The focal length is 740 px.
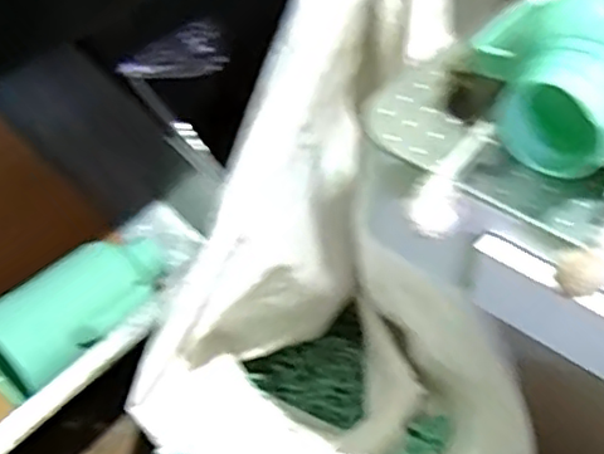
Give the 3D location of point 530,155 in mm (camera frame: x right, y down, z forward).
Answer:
(152, -48, 491)

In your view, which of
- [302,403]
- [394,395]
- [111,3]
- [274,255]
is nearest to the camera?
[111,3]

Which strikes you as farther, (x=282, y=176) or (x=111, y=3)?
(x=282, y=176)

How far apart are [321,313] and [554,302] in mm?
556

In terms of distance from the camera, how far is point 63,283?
869 mm

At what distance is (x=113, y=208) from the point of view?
3.885ft

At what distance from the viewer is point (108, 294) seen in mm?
860

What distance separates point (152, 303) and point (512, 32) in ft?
1.669

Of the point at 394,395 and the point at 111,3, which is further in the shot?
the point at 394,395

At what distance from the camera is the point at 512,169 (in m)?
0.551

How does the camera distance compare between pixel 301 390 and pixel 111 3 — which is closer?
pixel 111 3

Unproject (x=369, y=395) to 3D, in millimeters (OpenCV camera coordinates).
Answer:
(93, 232, 1024)

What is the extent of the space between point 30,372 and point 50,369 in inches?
0.85

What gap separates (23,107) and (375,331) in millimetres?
587

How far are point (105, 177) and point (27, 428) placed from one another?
47.9 centimetres

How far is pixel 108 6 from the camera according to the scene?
2.197ft

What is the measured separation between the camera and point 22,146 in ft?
3.403

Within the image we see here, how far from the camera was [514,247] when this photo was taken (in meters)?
0.542

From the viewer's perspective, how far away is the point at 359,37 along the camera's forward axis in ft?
3.258

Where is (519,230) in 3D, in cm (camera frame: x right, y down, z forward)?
(15.6, 0.3, 53.3)

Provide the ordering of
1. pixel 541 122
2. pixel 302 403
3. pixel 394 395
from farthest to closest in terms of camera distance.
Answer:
pixel 302 403 > pixel 394 395 > pixel 541 122

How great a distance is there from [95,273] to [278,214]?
0.744 ft

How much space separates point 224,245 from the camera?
0.813m
